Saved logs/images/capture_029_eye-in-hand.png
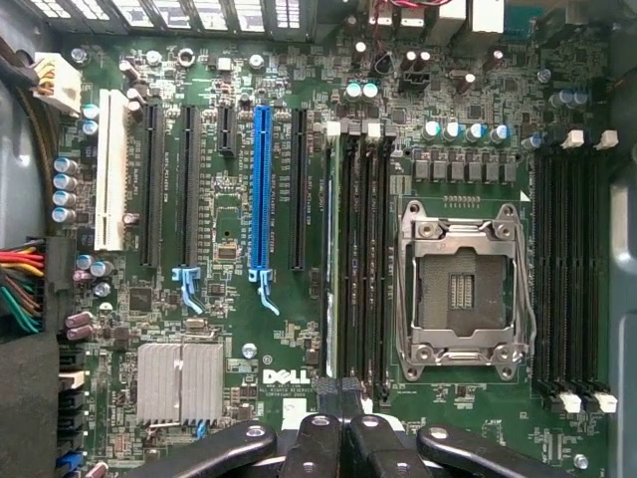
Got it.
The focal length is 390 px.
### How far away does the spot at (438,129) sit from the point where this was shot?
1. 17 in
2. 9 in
2.

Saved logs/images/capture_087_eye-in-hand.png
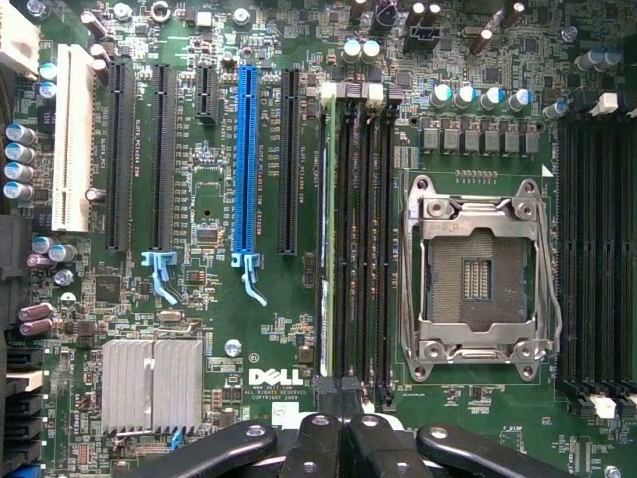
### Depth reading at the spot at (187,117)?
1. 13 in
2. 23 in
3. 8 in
3.

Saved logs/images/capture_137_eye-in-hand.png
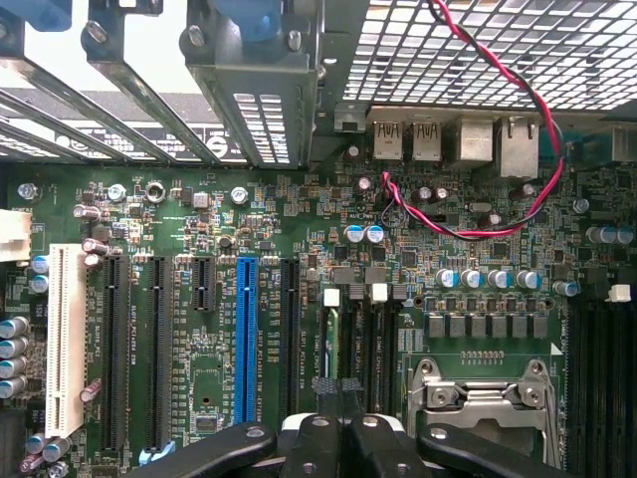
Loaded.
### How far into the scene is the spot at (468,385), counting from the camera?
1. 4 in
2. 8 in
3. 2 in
2.

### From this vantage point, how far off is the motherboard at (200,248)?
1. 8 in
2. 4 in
1.

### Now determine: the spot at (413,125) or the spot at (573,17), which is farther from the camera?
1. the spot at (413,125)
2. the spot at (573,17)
1.

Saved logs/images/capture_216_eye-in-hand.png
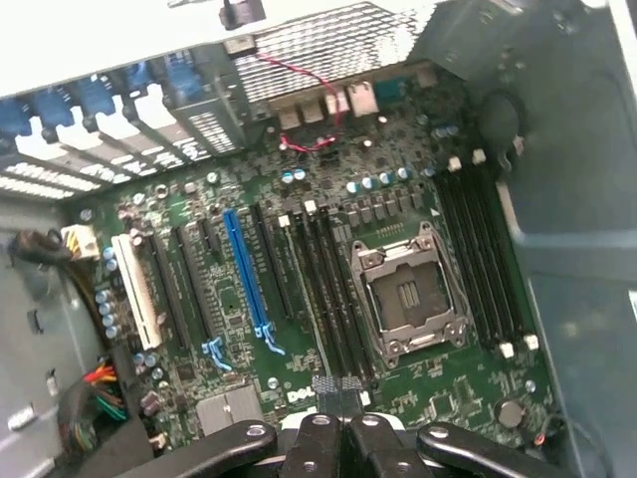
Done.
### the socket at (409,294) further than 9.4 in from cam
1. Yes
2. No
1.

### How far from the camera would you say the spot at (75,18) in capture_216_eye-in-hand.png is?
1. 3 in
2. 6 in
2.

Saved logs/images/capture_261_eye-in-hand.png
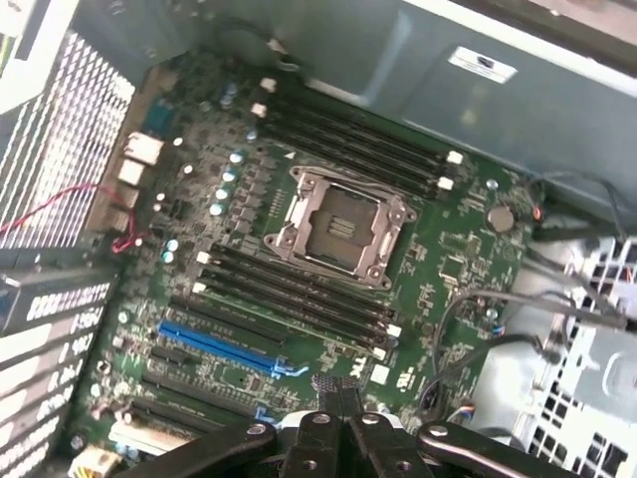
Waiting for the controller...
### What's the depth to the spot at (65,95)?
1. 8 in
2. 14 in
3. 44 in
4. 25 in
1.

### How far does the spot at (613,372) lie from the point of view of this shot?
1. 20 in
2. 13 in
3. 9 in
3.

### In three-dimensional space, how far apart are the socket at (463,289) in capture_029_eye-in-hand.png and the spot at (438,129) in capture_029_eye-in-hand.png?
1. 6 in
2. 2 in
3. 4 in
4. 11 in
3.

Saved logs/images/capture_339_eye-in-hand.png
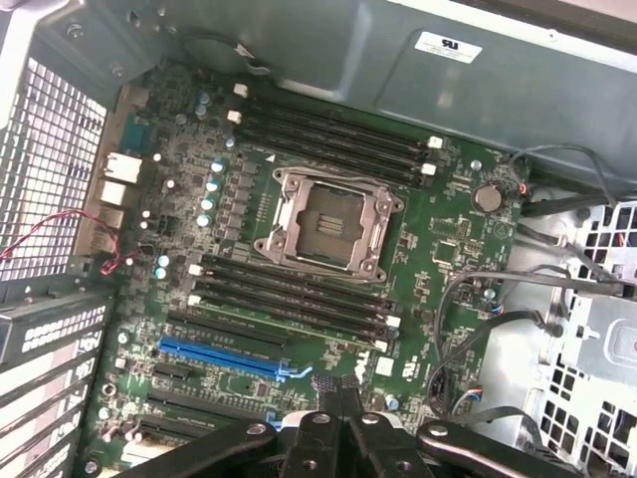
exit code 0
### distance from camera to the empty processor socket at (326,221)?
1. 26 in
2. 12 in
2.

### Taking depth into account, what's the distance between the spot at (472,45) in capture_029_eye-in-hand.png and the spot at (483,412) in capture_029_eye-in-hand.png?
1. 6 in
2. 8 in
2.

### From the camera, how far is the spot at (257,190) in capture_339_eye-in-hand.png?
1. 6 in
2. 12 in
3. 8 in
2.

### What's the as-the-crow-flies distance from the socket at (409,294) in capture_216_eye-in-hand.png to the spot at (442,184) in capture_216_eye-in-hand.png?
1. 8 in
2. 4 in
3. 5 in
2.

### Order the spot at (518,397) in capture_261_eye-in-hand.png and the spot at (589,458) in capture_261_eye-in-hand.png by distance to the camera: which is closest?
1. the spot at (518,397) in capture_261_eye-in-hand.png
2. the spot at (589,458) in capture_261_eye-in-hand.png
2.

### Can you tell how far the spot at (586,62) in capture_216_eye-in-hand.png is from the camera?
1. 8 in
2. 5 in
1.

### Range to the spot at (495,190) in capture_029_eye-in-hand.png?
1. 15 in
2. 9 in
2.

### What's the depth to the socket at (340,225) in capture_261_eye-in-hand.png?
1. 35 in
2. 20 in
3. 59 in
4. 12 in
4.

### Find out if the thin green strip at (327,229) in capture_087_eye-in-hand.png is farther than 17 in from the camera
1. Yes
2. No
2.

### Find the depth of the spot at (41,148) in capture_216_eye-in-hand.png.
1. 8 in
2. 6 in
1.

